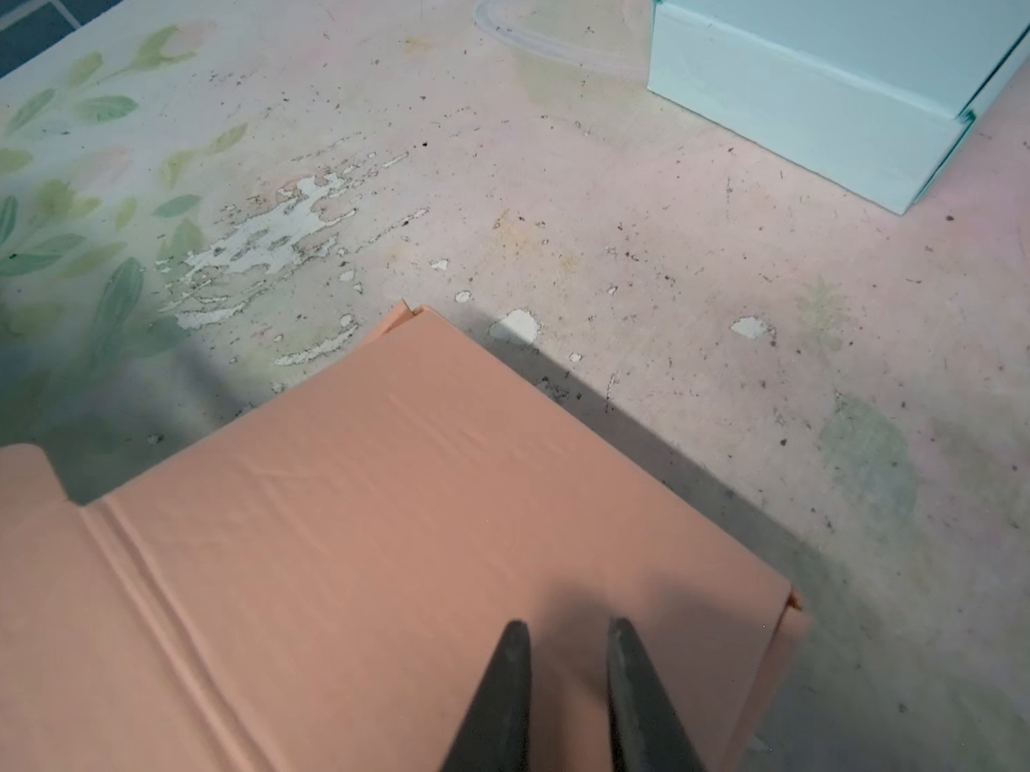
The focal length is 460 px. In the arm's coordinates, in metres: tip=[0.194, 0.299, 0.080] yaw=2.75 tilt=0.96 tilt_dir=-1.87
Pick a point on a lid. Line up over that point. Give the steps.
Lid: at (910, 22)
Going straight down, the gripper lands at: (565, 645)
Error right in the picture ≈ 0.153 m
Error up in the picture ≈ 0.223 m
Picture right, in the arm's axes = (cos(yaw), sin(yaw)) = (cos(2.75), sin(2.75)) = (-0.924, 0.382)
Picture up, in the arm's axes = (-sin(yaw), cos(yaw)) = (-0.382, -0.924)
Move = error right × picture right + error up × picture up = 0.153 × (-0.924, 0.382) + 0.223 × (-0.382, -0.924) = (-0.227, -0.148) m
New position = tip + move = (0.194, 0.299) + (-0.227, -0.148) = (-0.033, 0.151) m
Distance to move = √((-0.227)² + (-0.148)²) = 0.271 m
Lined up already (within 0.02 m)? 0.271 ≥ 0.02, so no
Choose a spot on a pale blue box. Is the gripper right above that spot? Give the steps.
Pale blue box: at (850, 56)
Going straight down, the gripper lands at: (565, 645)
Error right in the picture ≈ 0.125 m
Error up in the picture ≈ 0.206 m
Picture right, in the arm's axes = (cos(yaw), sin(yaw)) = (cos(2.75), sin(2.75)) = (-0.924, 0.382)
Picture up, in the arm's axes = (-sin(yaw), cos(yaw)) = (-0.382, -0.924)
Move = error right × picture right + error up × picture up = 0.125 × (-0.924, 0.382) + 0.206 × (-0.382, -0.924) = (-0.194, -0.143) m
New position = tip + move = (0.194, 0.299) + (-0.194, -0.143) = (0.000, 0.156) m
Distance to move = √((-0.194)² + (-0.143)²) = 0.241 m
Lined up (within 0.02 m)? 0.241 ≥ 0.02, so no
